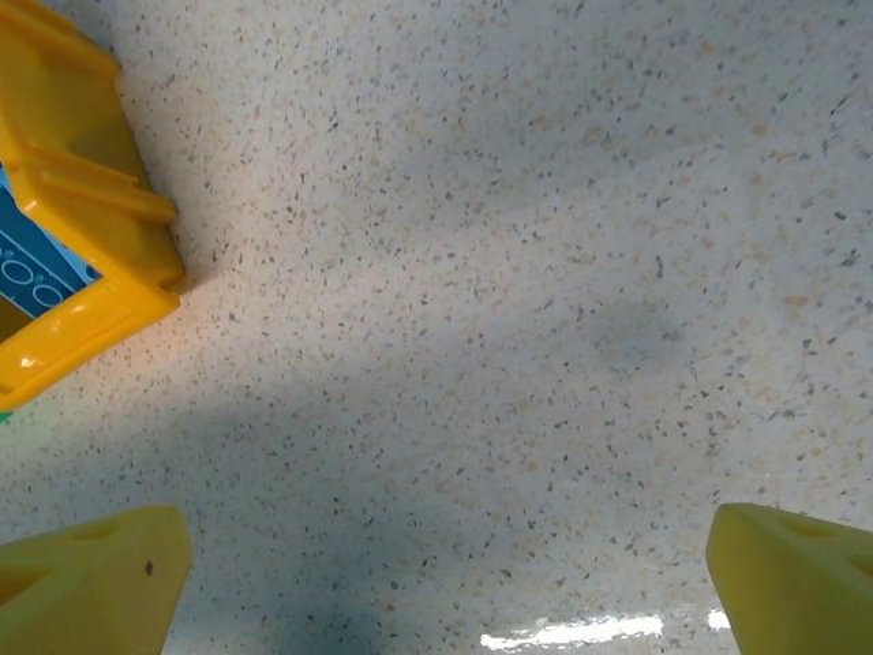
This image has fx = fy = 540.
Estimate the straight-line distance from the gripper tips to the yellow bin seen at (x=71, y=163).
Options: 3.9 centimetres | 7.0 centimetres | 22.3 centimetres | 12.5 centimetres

22.3 centimetres

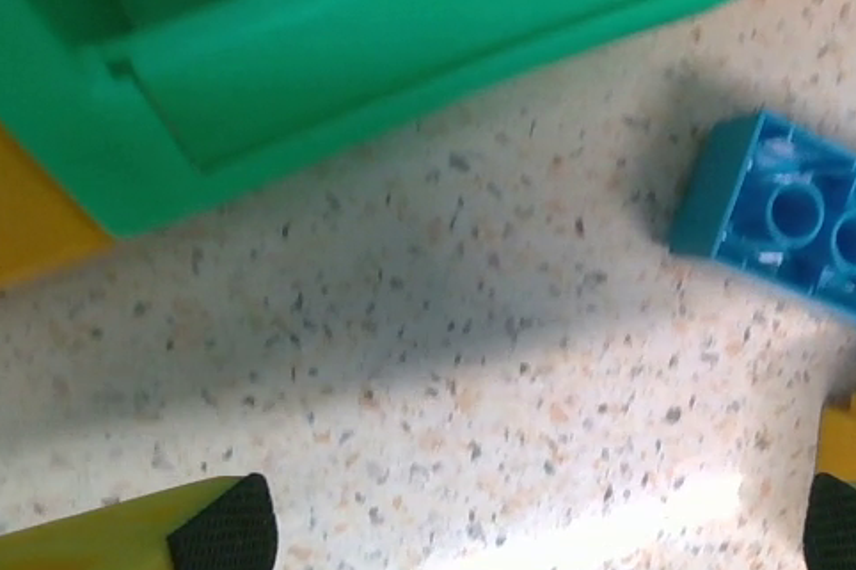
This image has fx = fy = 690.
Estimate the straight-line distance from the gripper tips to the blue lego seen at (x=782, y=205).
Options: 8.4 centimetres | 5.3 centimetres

8.4 centimetres

